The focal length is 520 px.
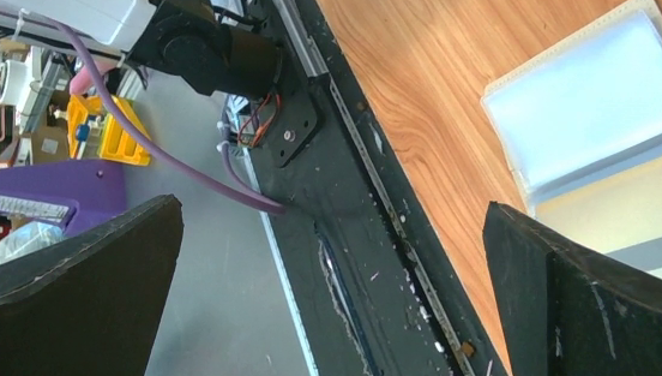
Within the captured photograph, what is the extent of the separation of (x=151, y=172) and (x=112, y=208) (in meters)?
0.10

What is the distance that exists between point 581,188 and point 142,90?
699mm

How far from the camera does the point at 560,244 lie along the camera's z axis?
10.6cm

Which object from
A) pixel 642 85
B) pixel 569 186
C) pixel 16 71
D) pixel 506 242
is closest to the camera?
pixel 506 242

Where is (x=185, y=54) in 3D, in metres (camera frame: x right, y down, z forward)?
(-0.117, -0.108, 0.413)

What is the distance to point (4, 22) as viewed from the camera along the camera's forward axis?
0.67m

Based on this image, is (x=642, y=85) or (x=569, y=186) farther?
(x=569, y=186)

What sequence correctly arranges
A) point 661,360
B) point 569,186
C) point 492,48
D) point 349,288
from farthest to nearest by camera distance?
point 349,288
point 492,48
point 569,186
point 661,360

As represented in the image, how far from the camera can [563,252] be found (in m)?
0.10

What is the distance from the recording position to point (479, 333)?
12.46 inches

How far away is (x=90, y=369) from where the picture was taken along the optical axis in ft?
0.34

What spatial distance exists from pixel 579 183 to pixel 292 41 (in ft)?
1.04

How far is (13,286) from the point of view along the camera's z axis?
0.09 m

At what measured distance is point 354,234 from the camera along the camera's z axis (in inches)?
15.95

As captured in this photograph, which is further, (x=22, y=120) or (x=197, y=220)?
(x=22, y=120)

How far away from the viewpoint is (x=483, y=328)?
12.32 inches

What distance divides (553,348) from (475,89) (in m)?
0.26

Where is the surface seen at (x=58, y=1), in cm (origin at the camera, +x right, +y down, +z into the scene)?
(-19.3, -13.2, 36.0)

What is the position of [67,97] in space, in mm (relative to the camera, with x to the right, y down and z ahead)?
(-670, -231, 1320)

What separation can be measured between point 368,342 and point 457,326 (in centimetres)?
7.7

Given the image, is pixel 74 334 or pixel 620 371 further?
pixel 74 334

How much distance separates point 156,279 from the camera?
0.446 ft

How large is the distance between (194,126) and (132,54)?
239mm
